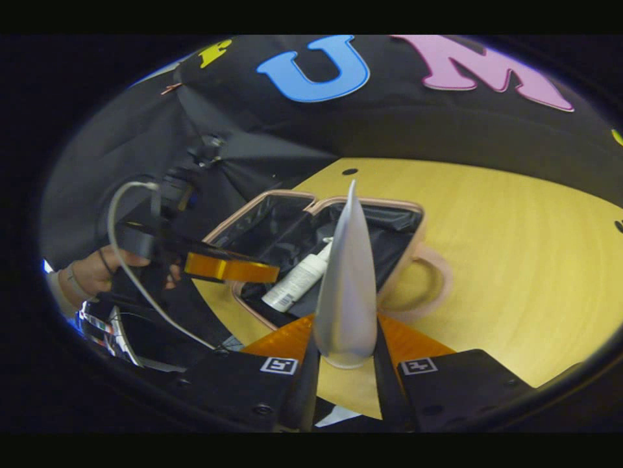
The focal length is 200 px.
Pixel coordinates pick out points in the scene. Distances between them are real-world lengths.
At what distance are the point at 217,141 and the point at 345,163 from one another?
0.510 m

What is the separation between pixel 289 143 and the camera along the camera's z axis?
2.128 ft

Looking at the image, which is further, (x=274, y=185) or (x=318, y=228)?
(x=274, y=185)

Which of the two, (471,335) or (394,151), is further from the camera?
(394,151)

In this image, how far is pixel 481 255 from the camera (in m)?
0.230

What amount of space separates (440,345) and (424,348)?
1.1cm

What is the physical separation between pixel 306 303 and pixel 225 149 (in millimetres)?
657

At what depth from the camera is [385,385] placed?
5.3 cm

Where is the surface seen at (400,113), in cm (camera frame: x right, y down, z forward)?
(22.3, -39.4, 39.5)

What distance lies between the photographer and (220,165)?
65.6 centimetres

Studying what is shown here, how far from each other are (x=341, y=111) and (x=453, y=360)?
0.694 metres

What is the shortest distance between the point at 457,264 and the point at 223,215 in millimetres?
963

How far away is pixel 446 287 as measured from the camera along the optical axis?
8.60 inches

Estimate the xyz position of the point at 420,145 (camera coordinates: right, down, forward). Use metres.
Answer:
(0.311, -0.314, 0.463)

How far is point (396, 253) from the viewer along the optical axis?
30.4 centimetres

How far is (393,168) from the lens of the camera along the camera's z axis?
21.08 inches

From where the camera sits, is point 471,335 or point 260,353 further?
point 471,335

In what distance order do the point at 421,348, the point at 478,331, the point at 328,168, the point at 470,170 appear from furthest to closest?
the point at 328,168, the point at 470,170, the point at 478,331, the point at 421,348

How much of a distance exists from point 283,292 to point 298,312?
4.6 centimetres

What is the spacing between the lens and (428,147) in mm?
448

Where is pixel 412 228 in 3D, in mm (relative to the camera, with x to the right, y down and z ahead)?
(170, -13, 303)

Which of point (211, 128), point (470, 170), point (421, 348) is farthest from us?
point (211, 128)

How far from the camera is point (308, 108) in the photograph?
525 mm
